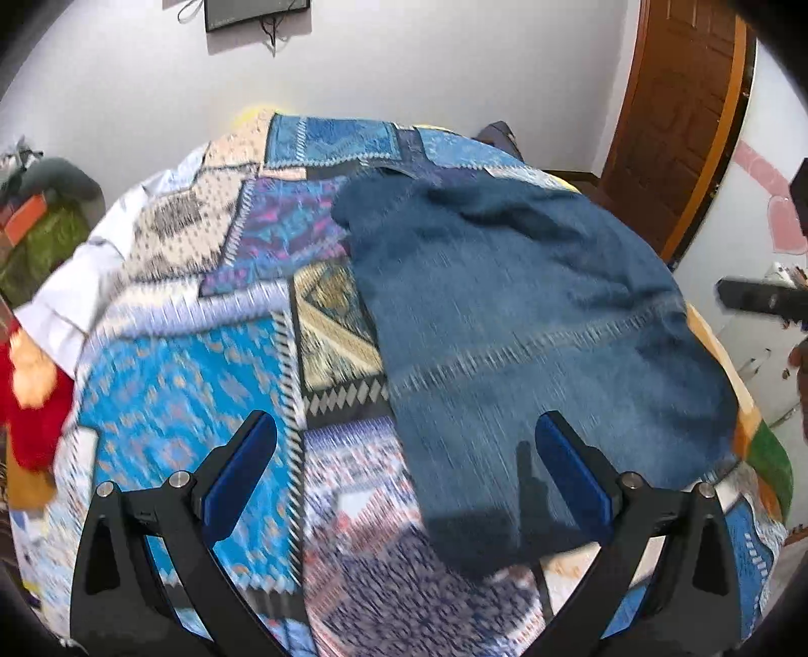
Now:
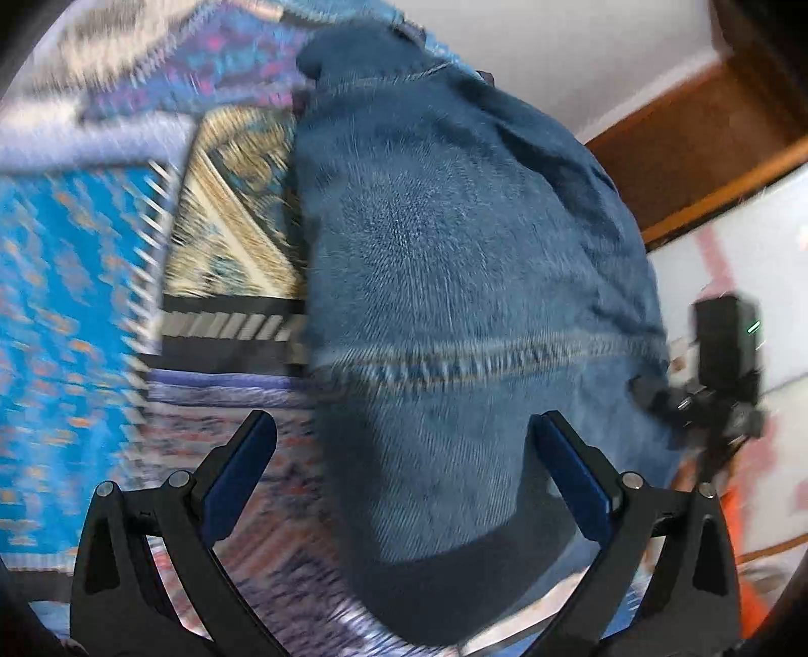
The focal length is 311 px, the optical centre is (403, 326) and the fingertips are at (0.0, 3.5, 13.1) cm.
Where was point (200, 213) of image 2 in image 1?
[312, 336]
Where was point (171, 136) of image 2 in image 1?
[275, 294]
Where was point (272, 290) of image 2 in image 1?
[370, 368]
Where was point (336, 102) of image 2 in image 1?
[363, 243]
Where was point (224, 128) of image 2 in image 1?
[308, 281]
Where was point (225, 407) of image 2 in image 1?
[354, 442]
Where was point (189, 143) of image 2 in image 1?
[289, 297]
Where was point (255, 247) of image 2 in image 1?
[353, 347]
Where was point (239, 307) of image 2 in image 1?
[352, 384]
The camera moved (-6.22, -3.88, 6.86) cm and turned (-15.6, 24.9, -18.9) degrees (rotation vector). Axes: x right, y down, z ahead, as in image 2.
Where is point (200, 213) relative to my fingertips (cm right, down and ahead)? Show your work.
Match in image 1: (312, 336)
Lens distortion: too large to triangulate
Depth by eye ≈ 13.4 cm
Right of the camera ≈ -11.0 cm
Down from the camera ≈ -6.1 cm
From the fingertips = (right, down, depth) − fingertips = (-11.0, -6.1, 13.4) − (0.0, 3.5, 13.1) = (-11.0, -9.6, 0.3) cm
Would the fingertips close on that exact spot? no
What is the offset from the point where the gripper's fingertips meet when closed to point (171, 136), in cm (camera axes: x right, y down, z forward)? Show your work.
Match in image 1: (275, 294)
Lens distortion: too large to triangulate
Depth by eye ≈ 11.8 cm
Right of the camera ≈ -13.7 cm
Down from the camera ≈ -11.2 cm
From the fingertips = (right, down, depth) − fingertips = (-13.7, -11.2, 11.8) − (0.0, 3.5, 13.1) = (-13.7, -14.7, -1.3) cm
Would the fingertips close on that exact spot? no
